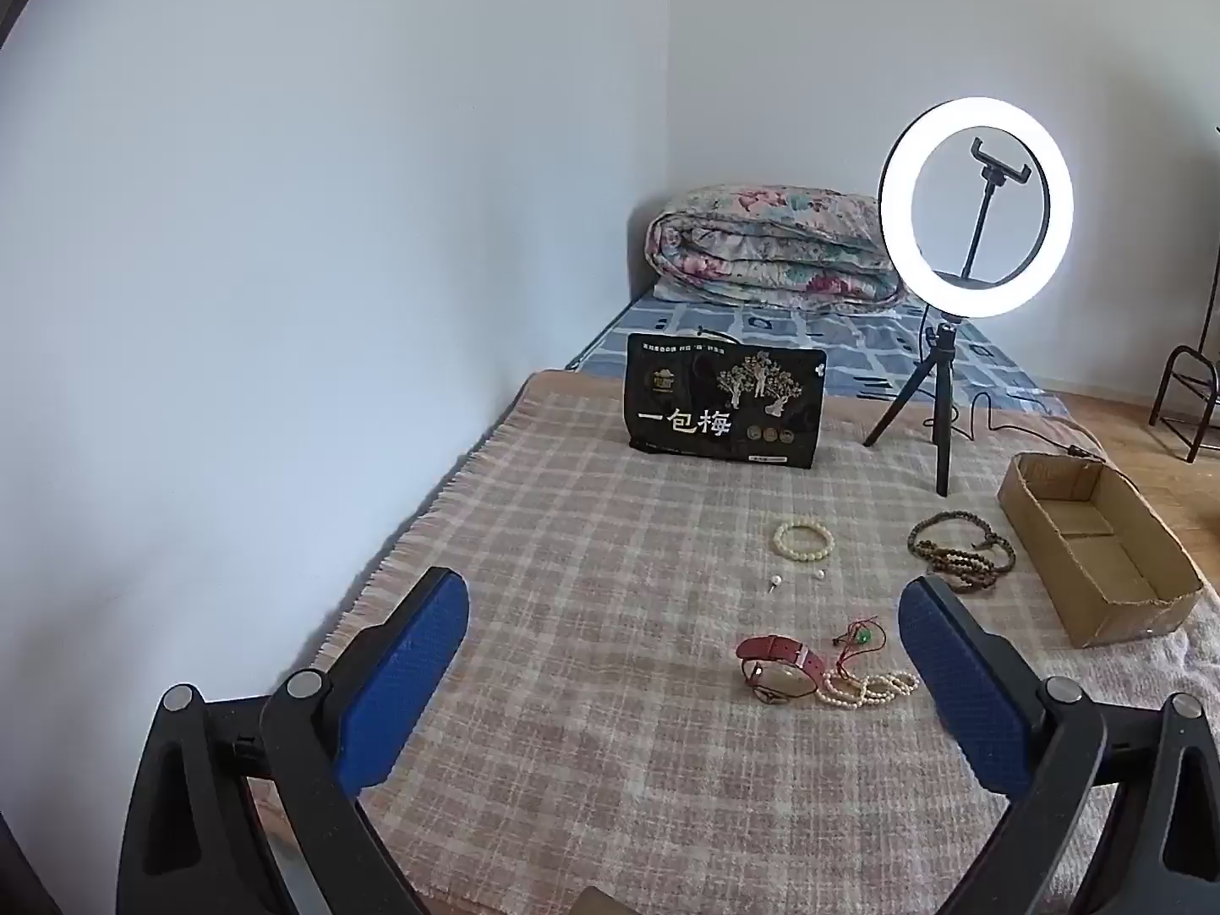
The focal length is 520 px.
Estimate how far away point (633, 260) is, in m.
1.391
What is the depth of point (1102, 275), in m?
1.516
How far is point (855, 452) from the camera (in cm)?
65.6
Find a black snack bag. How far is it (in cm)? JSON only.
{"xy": [724, 410], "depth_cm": 61.7}
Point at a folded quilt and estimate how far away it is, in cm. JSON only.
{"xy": [770, 249], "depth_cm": 130.4}
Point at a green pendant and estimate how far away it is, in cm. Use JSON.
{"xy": [861, 638], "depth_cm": 38.3}
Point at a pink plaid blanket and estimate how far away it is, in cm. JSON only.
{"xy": [593, 554], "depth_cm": 47.4}
